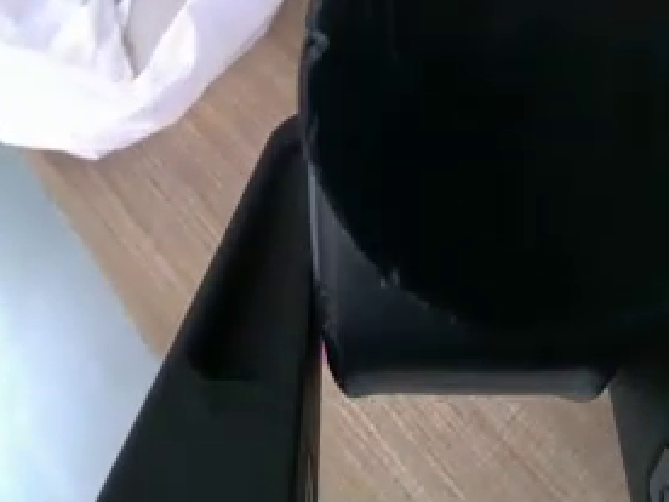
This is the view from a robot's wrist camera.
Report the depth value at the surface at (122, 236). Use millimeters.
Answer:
364 millimeters
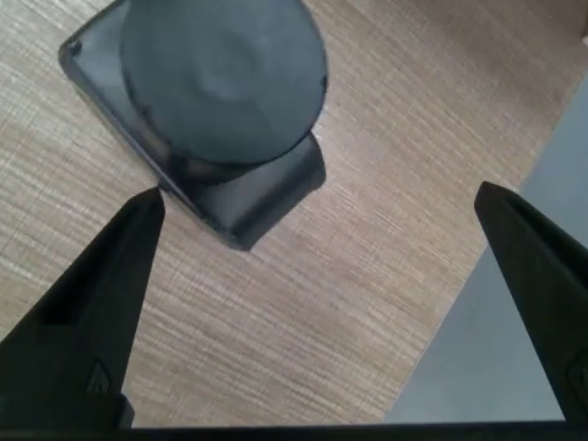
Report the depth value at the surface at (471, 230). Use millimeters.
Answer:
227 millimeters
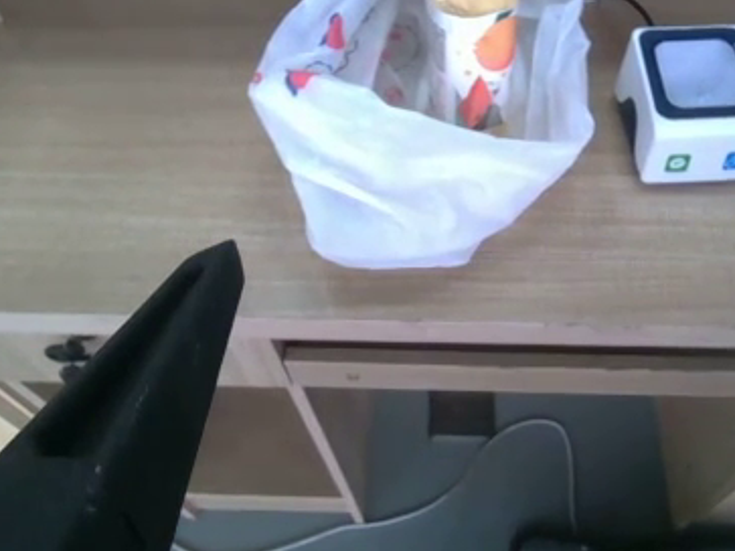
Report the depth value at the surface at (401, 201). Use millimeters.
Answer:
436 millimeters
